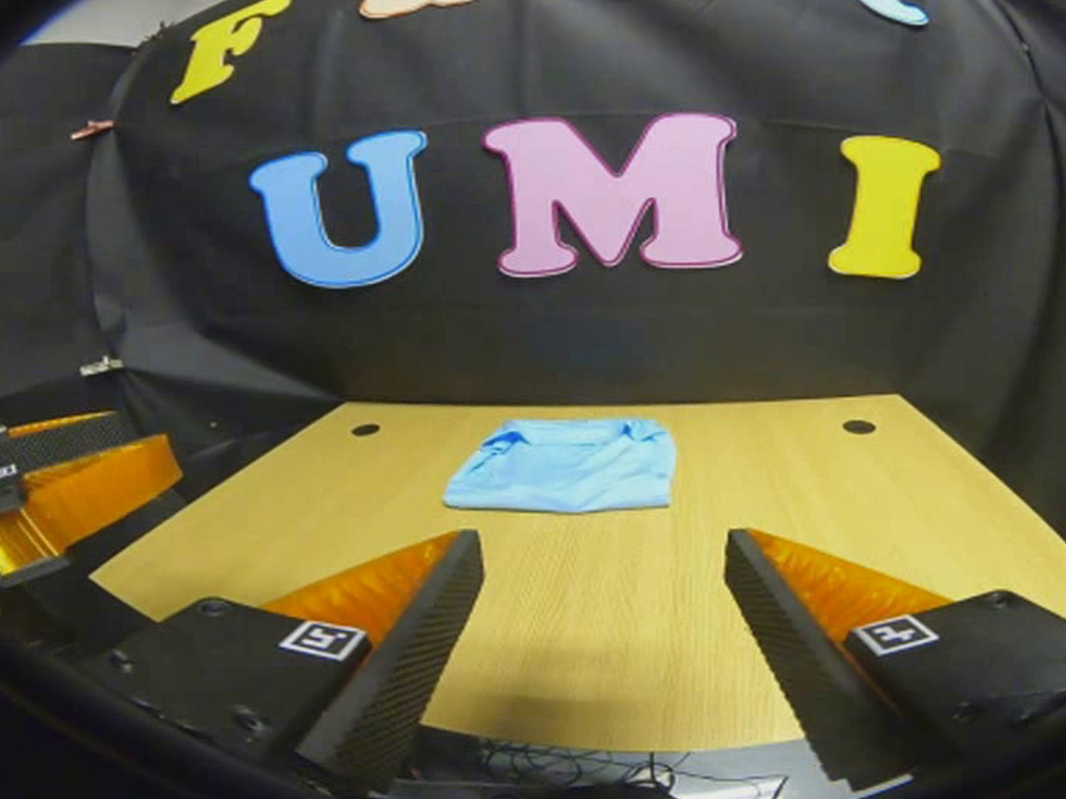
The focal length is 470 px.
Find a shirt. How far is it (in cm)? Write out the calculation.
Location: (563, 466)
Edges: (460, 467), (674, 464)
Size in pixels = √((674 − 460)² + (467 − 464)²) = 214 px
Real size ≈ 32.3 cm
Distance from the camera = focal length × real size / size in pixels = 470 × 32.3 / 214 = 70.9 cm
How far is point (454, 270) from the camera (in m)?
0.725
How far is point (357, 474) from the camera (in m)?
0.685
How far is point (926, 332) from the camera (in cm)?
74.1
